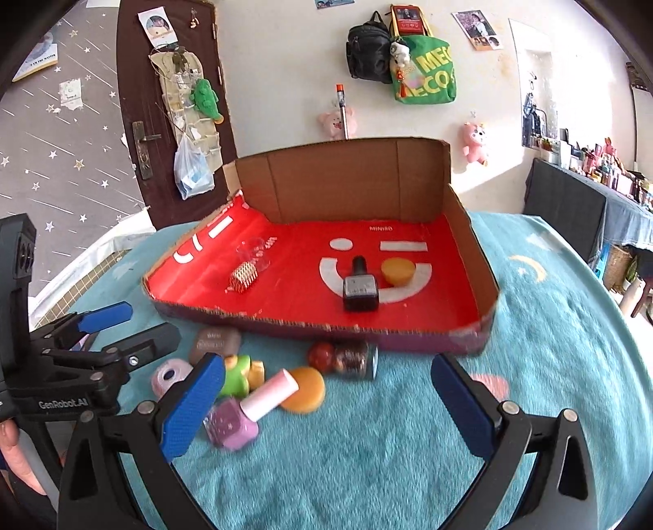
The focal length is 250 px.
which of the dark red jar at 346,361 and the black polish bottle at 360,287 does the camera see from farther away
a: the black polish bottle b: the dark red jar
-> a
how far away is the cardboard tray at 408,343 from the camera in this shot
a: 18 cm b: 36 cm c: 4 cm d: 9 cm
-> a
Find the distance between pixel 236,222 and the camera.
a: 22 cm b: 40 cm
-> b
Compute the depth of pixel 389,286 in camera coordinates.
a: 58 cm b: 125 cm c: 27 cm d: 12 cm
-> c
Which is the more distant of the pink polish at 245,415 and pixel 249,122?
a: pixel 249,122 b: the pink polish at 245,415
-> a
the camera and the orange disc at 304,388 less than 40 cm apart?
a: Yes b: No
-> a
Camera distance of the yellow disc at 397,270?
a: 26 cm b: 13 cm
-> a
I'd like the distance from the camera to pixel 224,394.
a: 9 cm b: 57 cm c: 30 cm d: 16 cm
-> d
